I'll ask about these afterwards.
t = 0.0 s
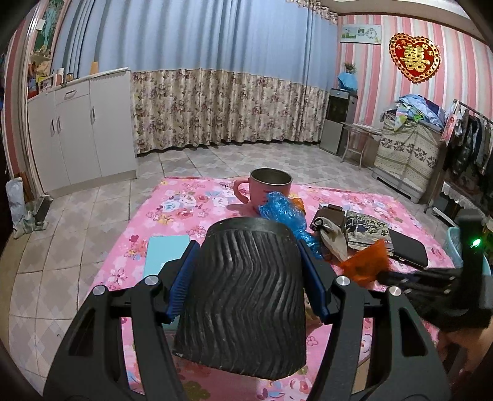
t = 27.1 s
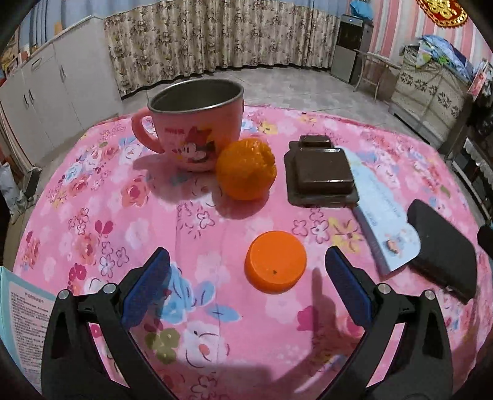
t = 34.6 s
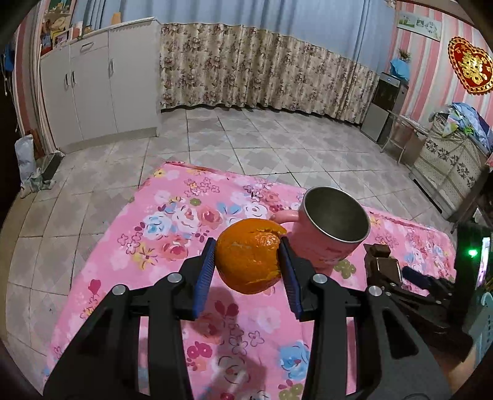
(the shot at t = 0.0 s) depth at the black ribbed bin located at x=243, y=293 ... 6.5 cm
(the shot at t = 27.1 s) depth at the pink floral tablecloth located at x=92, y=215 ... 13.9 cm
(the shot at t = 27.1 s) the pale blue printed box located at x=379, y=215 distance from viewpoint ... 13.3 cm
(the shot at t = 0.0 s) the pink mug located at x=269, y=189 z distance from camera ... 31.7 cm
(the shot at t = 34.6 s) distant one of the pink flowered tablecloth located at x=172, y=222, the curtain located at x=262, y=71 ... the curtain
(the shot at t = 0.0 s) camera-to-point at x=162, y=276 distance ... 7.5 cm
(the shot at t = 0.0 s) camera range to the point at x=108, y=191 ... 121.3 cm
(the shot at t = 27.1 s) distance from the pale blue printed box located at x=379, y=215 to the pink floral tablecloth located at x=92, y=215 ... 26.2 cm
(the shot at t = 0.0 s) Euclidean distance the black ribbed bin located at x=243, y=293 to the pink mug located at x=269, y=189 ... 26.0 cm
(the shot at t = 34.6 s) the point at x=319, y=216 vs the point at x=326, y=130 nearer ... the point at x=319, y=216
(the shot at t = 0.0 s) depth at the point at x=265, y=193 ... 32.3 cm
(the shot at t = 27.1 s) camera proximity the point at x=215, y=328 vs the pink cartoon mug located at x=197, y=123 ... the point at x=215, y=328
